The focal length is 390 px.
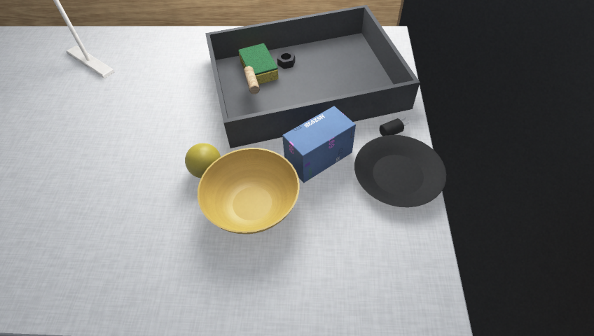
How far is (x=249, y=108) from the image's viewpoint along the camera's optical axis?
86.1cm

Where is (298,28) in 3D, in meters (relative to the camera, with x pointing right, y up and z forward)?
(0.004, 0.342, 0.957)

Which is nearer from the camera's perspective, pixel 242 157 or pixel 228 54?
pixel 242 157

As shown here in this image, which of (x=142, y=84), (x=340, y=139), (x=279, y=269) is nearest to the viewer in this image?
(x=279, y=269)

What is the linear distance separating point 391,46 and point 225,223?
0.53 meters

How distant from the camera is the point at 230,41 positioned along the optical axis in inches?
36.88

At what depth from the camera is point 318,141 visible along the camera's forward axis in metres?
0.69

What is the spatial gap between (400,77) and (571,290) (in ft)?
4.23

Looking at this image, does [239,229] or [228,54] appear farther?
[228,54]

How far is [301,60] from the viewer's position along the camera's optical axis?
3.134ft

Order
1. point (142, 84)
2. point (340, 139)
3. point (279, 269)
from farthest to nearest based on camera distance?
point (142, 84)
point (340, 139)
point (279, 269)

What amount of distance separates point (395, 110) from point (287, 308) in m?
0.47

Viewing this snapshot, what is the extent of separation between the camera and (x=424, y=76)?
2.32 meters

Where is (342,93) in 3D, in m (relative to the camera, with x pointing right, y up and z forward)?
(0.102, 0.168, 0.881)

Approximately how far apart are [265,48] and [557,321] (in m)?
1.47

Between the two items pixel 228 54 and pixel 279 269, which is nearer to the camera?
pixel 279 269

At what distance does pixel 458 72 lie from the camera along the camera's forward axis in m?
2.34

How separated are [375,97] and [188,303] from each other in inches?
20.31

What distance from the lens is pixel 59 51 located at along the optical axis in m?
1.01

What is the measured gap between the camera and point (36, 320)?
60.0 cm

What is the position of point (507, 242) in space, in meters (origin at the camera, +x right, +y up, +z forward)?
(0.899, -0.319, 1.668)

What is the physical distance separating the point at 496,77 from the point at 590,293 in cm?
128.4

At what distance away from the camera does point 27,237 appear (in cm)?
68.7
